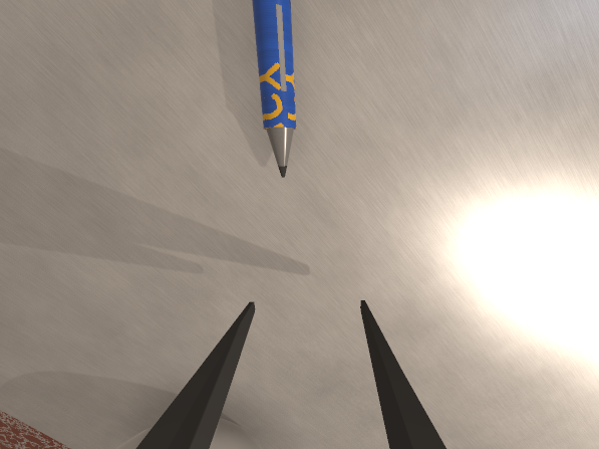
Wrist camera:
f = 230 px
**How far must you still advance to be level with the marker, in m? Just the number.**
0.008

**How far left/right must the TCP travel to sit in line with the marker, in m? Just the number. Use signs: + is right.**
-0.013

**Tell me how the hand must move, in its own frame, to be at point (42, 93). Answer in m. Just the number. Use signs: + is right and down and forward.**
[-0.154, -0.124, +0.031]

